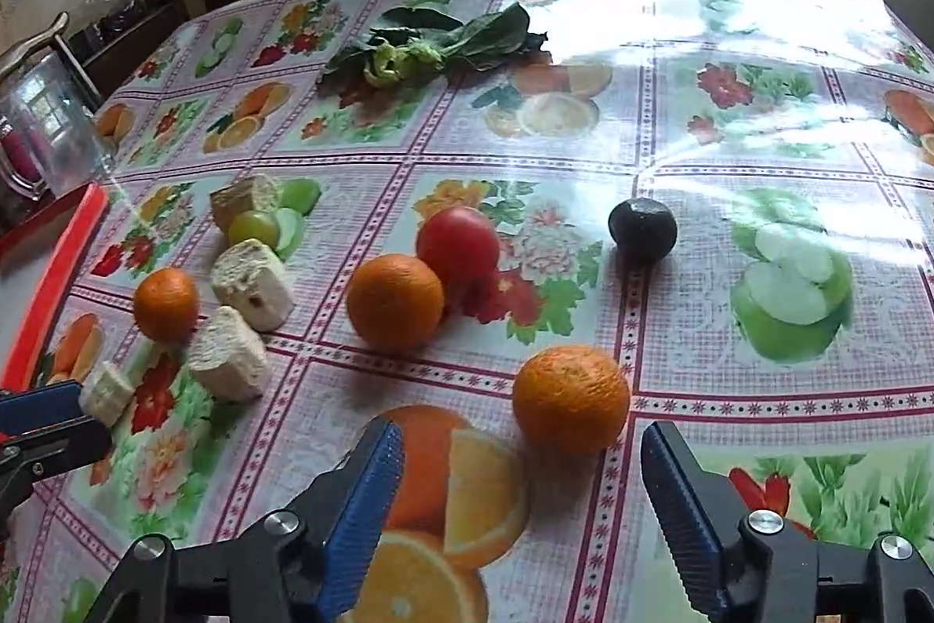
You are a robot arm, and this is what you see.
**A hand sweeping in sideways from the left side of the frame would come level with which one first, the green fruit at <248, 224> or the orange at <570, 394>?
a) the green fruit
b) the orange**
a) the green fruit

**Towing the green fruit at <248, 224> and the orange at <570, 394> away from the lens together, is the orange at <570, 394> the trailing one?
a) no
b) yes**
b) yes

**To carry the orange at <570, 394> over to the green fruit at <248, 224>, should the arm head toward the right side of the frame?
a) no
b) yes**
a) no

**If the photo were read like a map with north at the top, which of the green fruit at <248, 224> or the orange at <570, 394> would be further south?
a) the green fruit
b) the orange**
b) the orange

